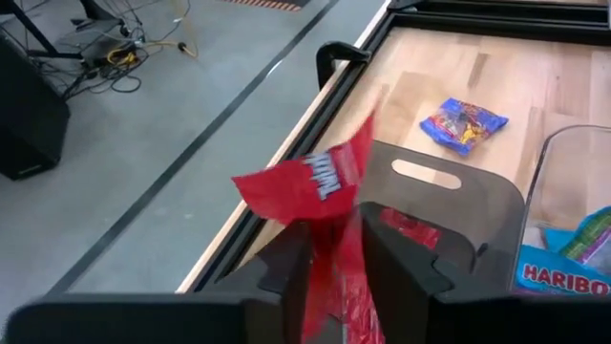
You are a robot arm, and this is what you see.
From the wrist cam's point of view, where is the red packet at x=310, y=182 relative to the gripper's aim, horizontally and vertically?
Move 0.9 cm left and 2.0 cm up to align with the red packet at x=310, y=182.
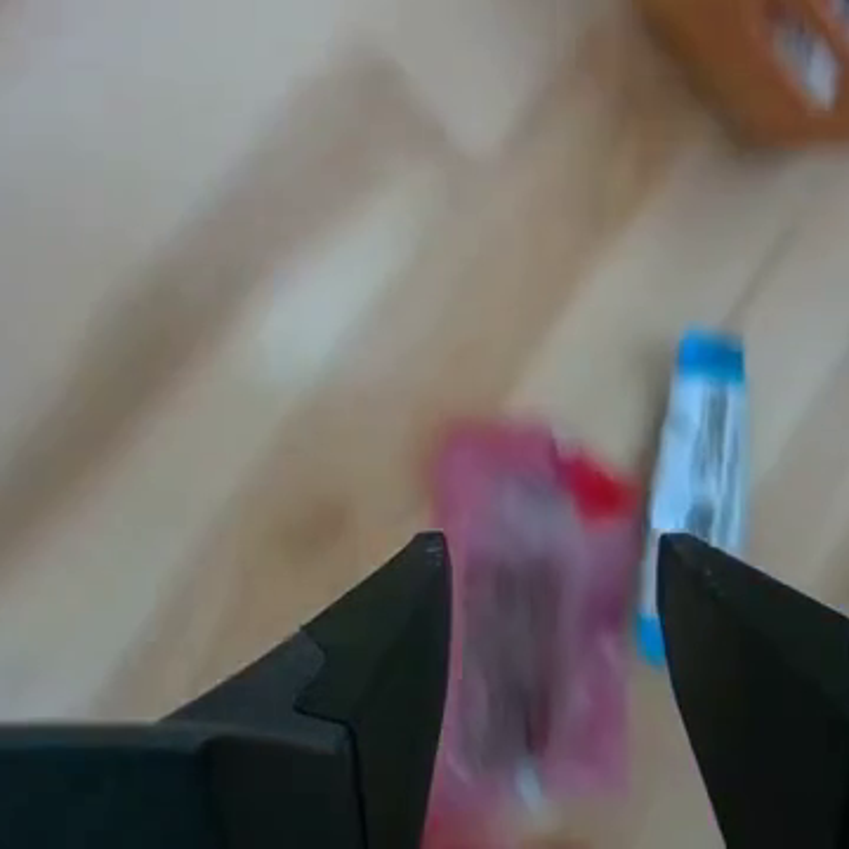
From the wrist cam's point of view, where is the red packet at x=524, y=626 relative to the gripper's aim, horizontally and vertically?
Move 0.0 cm left and 6.7 cm down to align with the red packet at x=524, y=626.
